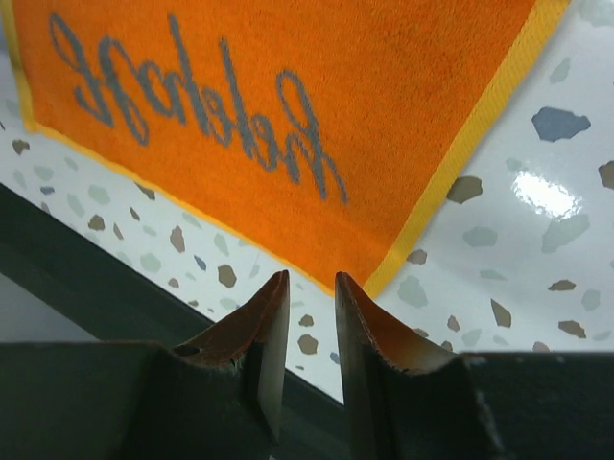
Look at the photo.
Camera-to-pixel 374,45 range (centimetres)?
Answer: about 14.7cm
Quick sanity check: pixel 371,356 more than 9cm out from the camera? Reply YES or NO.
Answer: NO
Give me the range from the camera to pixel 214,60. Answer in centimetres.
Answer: about 17.3cm
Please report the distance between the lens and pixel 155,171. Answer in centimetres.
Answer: about 21.9cm
